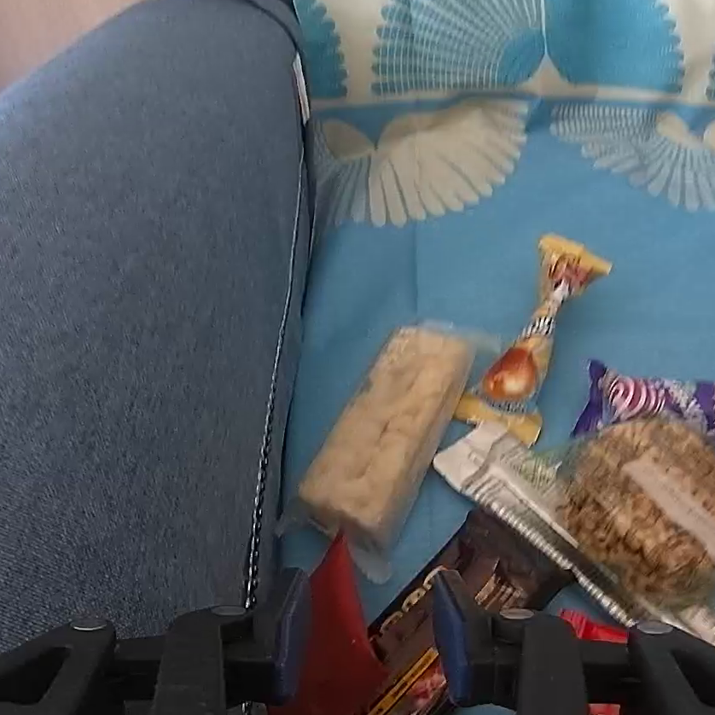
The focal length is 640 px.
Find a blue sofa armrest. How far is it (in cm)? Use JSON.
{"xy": [53, 305], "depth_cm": 15.1}
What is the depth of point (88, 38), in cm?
32.8
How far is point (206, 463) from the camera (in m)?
0.184
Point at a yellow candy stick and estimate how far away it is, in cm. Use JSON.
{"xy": [543, 331], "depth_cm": 29.1}
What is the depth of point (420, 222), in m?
0.409
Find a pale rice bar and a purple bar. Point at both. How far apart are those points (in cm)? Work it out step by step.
Pale rice bar: at (386, 433), depth ≈ 27.0 cm
Purple bar: at (701, 408), depth ≈ 26.6 cm
Offset across the image ≈ 14.6 cm
Depth offset = 27.0 − 26.6 = 0.4 cm
Distance = √(offset across the image² + depth offset²) = √(14.6² + 0.4²) = 14.6 cm
